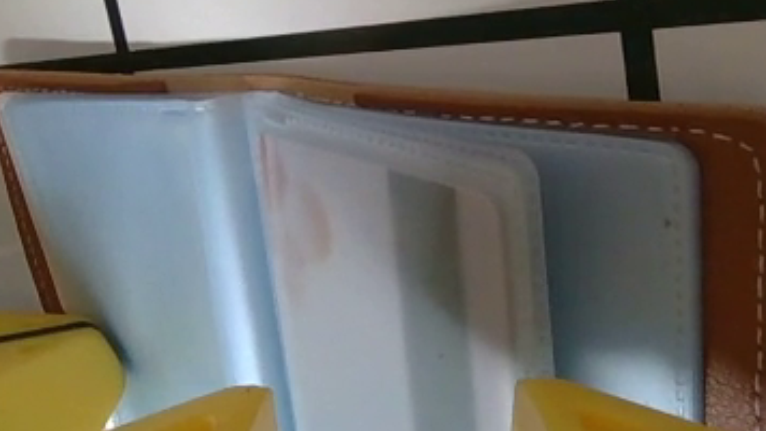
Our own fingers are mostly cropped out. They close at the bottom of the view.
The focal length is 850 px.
**Question:** Give the vertical distance between the gripper's pointing direction and the card holder at (x=741, y=235) in the hand-mounted camera view. Round it. Say it as you would aloud.
**Answer:** Up two centimetres

**Question:** Please say whether the card holder at (x=741, y=235) lies to the right of the robot's hand.
**Answer:** Yes

**Question:** Along the tool's pointing axis, how far past the tip is the card holder at (x=741, y=235)? Round it. Say it as you would aloud.
**Answer:** One centimetre

